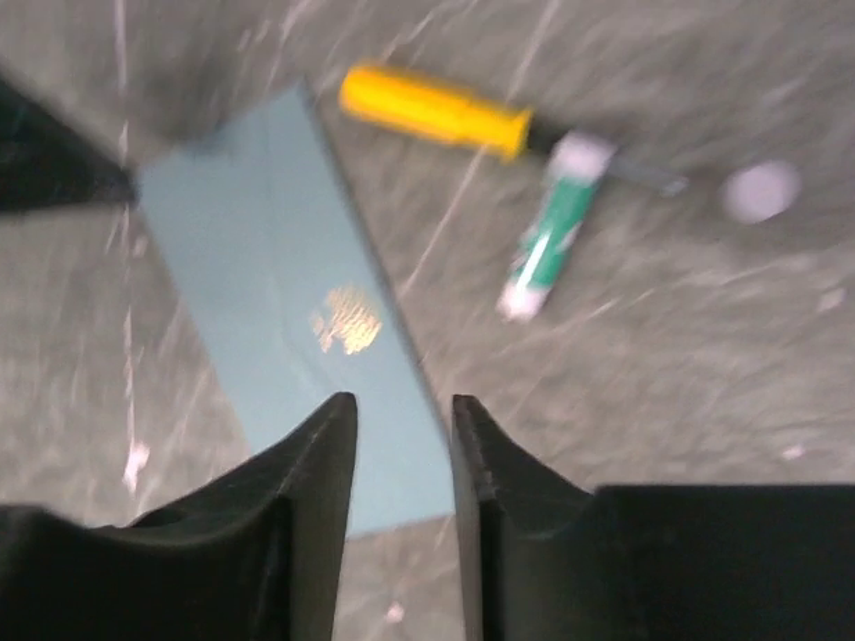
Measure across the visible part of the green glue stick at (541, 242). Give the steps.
Real size ~ 8.2 cm
Edges: (507, 319), (591, 136)
Size in pixels = sqrt((591 - 507)**2 + (319 - 136)**2) = 201 px
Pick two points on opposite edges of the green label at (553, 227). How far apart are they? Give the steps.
Real size ~ 4.6 cm
Edges: (528, 285), (574, 180)
Size in pixels = sqrt((574 - 528)**2 + (285 - 180)**2) = 115 px
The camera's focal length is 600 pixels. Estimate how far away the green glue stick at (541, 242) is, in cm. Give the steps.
Distance = focal length * real size / size in pixels = 600 * 8.2 / 201 = 24.5 cm
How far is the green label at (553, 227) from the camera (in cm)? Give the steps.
Distance = focal length * real size / size in pixels = 600 * 4.6 / 115 = 24.0 cm
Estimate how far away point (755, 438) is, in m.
0.262
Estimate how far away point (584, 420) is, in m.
0.281
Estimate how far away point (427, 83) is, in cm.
26.4
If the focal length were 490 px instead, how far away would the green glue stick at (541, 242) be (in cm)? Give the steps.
Distance = focal length * real size / size in pixels = 490 * 8.2 / 201 = 20.0 cm
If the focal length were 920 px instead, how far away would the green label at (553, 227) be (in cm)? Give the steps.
Distance = focal length * real size / size in pixels = 920 * 4.6 / 115 = 36.8 cm
